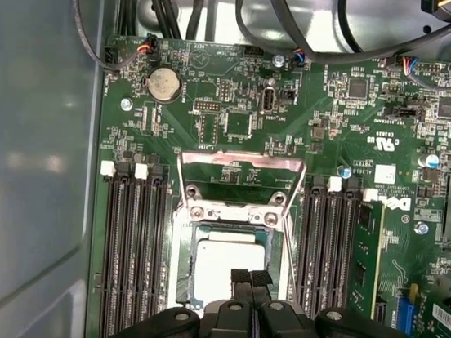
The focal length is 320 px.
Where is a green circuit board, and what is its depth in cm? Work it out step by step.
Pixel: (359, 117)
Endpoints: (96, 189), (447, 189)
Apparent span = 447 - 96 = 351 px
True span: about 22.5 cm
Depth = focal length * true span / apparent span = 320 * 22.5 / 351 = 20.5 cm
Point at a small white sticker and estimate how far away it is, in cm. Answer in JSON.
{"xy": [384, 172], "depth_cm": 20.5}
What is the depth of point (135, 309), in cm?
20.8
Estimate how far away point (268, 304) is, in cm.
10.7
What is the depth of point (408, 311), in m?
0.197
